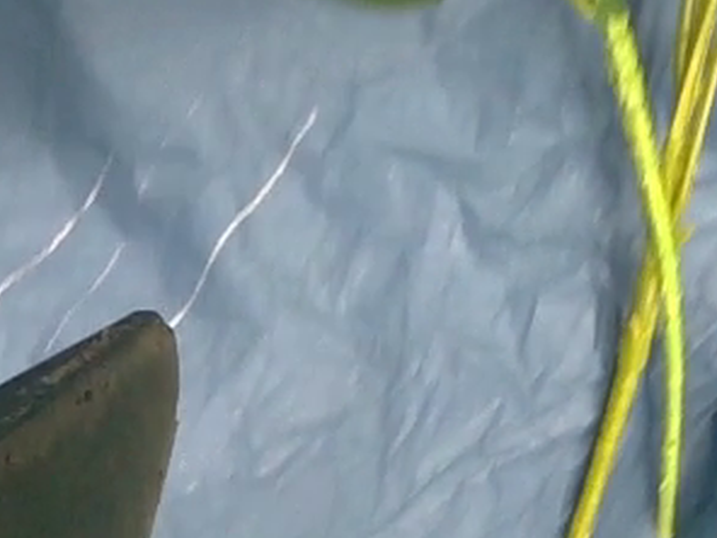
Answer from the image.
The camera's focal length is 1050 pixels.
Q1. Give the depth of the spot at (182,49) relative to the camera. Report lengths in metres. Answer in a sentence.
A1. The spot at (182,49) is at a depth of 0.182 m.

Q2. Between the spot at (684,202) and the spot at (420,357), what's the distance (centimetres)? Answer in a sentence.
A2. From the spot at (684,202) to the spot at (420,357) it is 7.3 cm.

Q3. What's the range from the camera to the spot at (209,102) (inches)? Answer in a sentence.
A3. The estimated depth of the spot at (209,102) from the camera is 7.5 in.

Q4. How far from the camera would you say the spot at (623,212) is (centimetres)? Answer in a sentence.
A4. The spot at (623,212) appears at a camera distance of 25.6 cm.

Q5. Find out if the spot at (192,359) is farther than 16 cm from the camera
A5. yes

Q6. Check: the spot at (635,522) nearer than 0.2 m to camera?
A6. no

